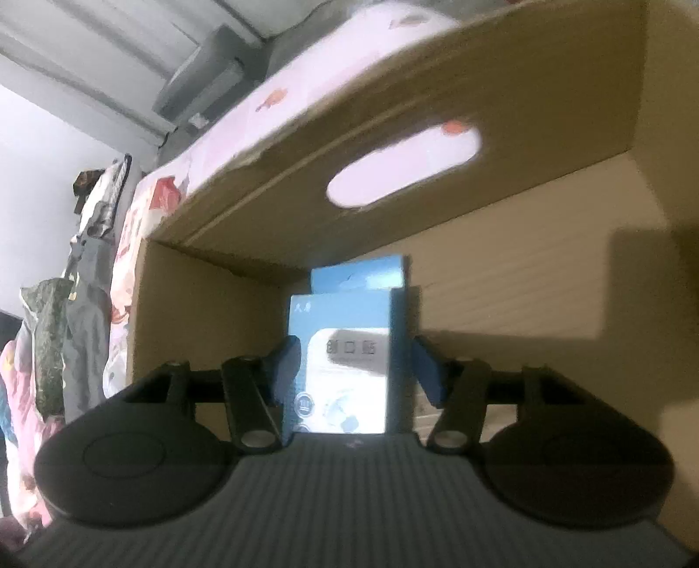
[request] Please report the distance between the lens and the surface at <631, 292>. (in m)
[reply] About 0.109 m.
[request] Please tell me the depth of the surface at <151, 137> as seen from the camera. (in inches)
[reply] Close to 90.5 in.
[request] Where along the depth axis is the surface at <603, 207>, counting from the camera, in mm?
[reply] Its depth is about 124 mm.
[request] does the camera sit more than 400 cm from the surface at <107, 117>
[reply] no
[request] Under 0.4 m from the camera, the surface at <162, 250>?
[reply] yes
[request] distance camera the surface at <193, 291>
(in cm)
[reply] About 17.2 cm.
